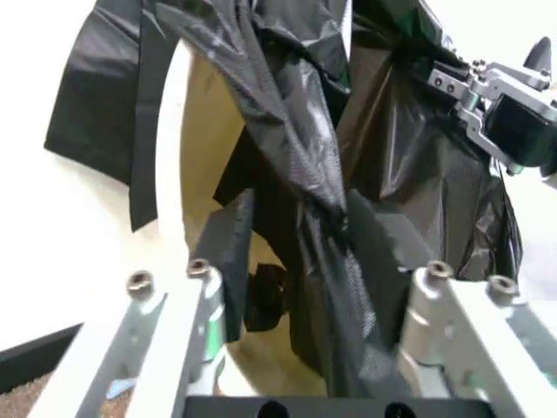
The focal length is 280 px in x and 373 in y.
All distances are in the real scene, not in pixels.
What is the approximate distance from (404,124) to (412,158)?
0.02 m

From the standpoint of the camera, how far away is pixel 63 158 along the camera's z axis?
27.2 cm

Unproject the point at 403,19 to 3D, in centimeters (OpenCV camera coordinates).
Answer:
(9.7, -11.2, 21.6)

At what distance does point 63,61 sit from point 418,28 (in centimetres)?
31.1

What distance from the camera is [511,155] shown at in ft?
0.68

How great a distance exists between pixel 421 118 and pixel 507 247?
0.323ft

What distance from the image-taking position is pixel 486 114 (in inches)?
8.40

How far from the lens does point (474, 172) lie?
0.22 m

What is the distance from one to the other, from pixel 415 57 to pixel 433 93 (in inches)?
1.06

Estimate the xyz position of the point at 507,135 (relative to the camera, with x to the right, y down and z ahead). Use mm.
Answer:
(170, -42, 206)

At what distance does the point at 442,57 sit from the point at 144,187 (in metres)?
0.28

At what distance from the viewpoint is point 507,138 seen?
20.6cm

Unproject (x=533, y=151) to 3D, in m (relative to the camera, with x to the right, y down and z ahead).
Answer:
(0.180, -0.032, 0.197)

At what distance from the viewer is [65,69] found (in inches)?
10.20

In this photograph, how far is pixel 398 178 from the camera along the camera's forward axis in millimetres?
235

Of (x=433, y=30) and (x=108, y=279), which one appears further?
(x=108, y=279)

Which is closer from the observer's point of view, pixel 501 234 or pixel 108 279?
pixel 501 234

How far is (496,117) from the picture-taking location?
0.21 m

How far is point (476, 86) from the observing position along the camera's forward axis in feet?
0.68

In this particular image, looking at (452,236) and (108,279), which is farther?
(108,279)

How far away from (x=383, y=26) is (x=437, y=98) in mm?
63
